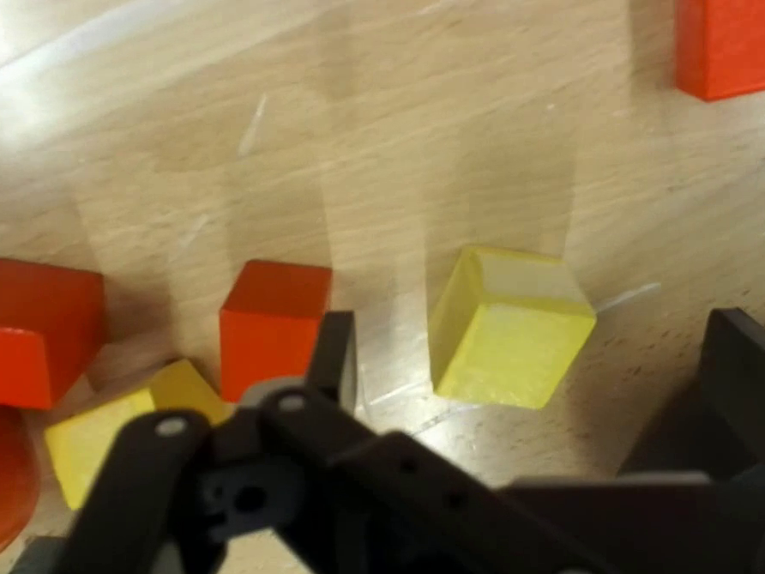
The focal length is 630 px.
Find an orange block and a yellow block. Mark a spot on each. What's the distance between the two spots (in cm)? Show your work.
Orange block: at (3, 331), depth ≈ 16.9 cm
Yellow block: at (514, 316), depth ≈ 16.8 cm
Difference in the image plane ≈ 13.7 cm
Depth difference = 16.9 − 16.8 = 0.1 cm
Distance = √(difference in the image plane² + depth difference²) = √(13.7² + 0.1²) = 13.7 cm
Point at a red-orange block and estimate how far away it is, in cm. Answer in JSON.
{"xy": [746, 39], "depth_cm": 15.3}
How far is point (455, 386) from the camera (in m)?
0.181
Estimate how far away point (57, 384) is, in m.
0.183
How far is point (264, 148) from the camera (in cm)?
18.5
